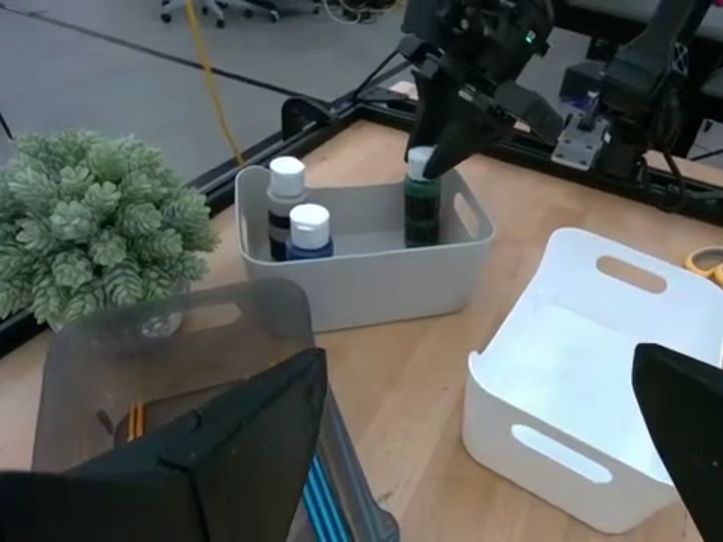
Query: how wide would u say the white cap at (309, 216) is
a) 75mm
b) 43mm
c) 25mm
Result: c
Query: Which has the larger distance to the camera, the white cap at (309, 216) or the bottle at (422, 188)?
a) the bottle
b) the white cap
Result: a
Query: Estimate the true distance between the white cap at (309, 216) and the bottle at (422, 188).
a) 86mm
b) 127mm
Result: b
